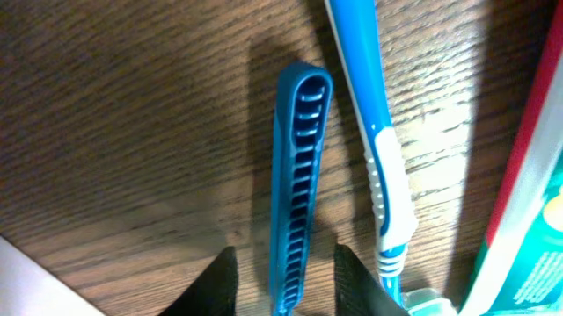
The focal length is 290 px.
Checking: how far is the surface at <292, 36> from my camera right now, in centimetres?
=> About 7 centimetres.
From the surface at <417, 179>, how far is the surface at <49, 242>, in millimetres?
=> About 131 millimetres.
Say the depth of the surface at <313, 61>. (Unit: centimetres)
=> About 7 centimetres.
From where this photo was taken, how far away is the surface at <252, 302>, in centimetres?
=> About 12 centimetres.
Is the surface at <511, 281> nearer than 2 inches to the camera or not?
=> No.
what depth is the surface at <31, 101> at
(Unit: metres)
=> About 0.08 metres.
